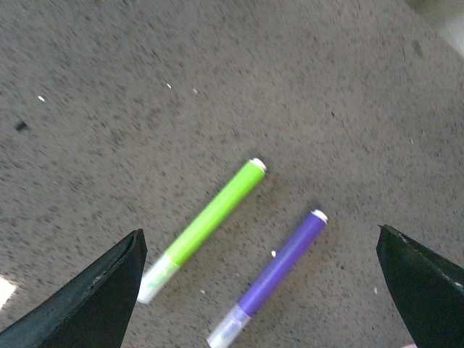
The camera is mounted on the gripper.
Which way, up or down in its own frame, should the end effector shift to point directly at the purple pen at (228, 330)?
Down

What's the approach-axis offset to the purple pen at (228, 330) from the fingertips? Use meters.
0.051 meters

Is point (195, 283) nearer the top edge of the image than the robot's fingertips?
No

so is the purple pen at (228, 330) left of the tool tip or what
Yes

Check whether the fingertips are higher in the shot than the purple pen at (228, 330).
Yes

